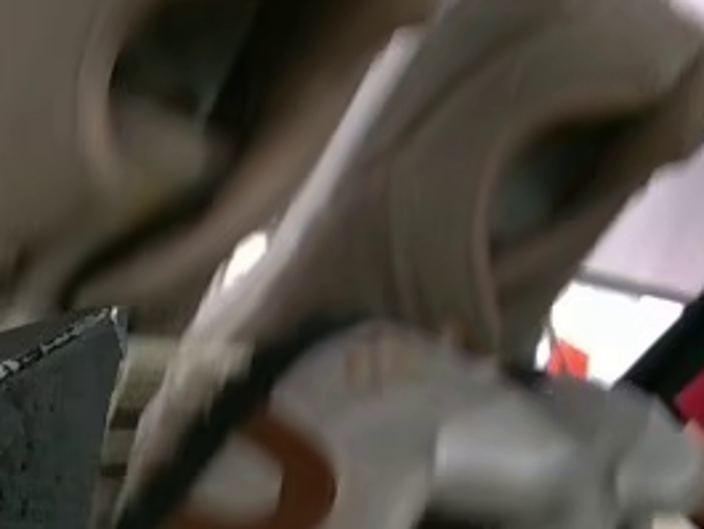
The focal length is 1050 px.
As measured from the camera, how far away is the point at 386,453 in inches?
7.59

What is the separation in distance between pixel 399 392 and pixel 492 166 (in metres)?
0.069

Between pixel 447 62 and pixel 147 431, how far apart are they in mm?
116

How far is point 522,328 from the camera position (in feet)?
0.928

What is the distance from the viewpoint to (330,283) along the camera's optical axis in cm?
26.4

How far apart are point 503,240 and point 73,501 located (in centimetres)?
19.0

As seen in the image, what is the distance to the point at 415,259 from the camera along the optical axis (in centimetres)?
25.3

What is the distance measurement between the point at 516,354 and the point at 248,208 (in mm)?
110

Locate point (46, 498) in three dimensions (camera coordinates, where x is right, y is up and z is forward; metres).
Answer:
(-0.024, -0.018, 0.083)

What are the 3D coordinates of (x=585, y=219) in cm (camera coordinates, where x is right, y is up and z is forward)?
(6.2, 1.2, 27.4)

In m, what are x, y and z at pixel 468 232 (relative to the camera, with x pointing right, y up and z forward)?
(0.028, 0.007, 0.248)

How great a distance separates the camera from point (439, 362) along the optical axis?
0.213 meters

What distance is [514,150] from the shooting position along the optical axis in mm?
247

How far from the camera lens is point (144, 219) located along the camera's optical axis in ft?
0.624

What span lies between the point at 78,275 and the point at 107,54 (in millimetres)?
44

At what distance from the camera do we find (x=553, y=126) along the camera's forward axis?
251 millimetres

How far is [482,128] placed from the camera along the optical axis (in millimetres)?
247

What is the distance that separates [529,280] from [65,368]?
202 mm
